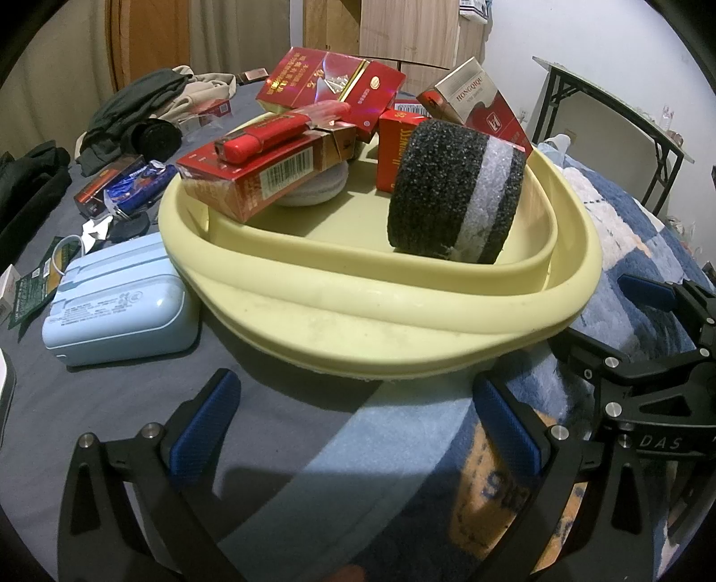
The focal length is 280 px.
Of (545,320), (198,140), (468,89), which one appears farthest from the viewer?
(198,140)

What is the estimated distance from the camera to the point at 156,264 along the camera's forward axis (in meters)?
0.107

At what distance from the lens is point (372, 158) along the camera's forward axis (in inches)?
7.69

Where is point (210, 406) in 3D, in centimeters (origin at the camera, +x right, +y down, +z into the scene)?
(-4.7, 3.6, 8.1)

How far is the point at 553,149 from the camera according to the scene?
0.776 ft

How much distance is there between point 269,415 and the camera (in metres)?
0.098

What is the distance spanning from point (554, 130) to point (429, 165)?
6.649 ft

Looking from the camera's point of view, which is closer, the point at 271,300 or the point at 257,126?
the point at 271,300

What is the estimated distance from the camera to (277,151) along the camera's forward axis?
102 millimetres

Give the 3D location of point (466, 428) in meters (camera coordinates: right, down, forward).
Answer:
(0.045, 0.051, 0.094)

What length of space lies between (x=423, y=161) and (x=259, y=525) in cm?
13.8

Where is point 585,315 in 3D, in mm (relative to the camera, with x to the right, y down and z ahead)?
(137, 10, 121)

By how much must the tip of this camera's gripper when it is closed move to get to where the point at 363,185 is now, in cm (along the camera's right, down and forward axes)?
(0.9, -11.3, 5.1)

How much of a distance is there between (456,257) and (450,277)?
1.2 centimetres

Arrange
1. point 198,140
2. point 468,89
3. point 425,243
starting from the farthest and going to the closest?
point 198,140, point 468,89, point 425,243

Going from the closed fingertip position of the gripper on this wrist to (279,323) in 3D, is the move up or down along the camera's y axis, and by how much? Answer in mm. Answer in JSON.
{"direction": "up", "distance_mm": 28}

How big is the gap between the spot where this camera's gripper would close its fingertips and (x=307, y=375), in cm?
2.8

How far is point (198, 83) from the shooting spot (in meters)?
0.311

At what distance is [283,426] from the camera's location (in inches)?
3.77

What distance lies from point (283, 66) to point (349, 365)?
0.610 ft

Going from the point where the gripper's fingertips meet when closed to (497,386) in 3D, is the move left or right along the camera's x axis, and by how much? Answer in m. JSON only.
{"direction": "right", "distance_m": 0.054}

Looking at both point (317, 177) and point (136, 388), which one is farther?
point (317, 177)

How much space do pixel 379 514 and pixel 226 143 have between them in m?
0.150

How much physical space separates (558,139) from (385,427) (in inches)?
16.14

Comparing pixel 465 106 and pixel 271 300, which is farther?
pixel 465 106

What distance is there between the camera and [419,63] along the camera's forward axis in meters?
1.223

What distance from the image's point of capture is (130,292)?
96 millimetres
